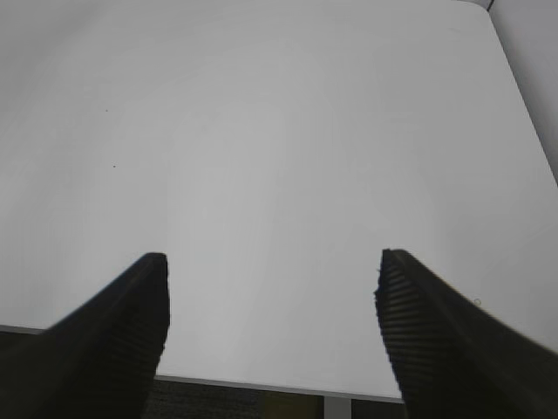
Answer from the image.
In camera coordinates, pixel (259, 97) has a depth of 51.1 cm.
Pixel (344, 298) lies at a distance from pixel (411, 312) of about 28.0 cm.
As the crow flies, pixel (23, 94) to pixel (48, 341) is 49.8 cm.
The camera sees pixel (313, 225) at a depth of 41.0 cm.
Between pixel (344, 298) and pixel (48, 341), the one that comes first in depth is pixel (48, 341).
The 3D distance between pixel (313, 225) and pixel (259, 97) comes to 18.6 cm.
Between pixel (23, 94) and pixel (411, 312), the object deeper in the scene is pixel (23, 94).
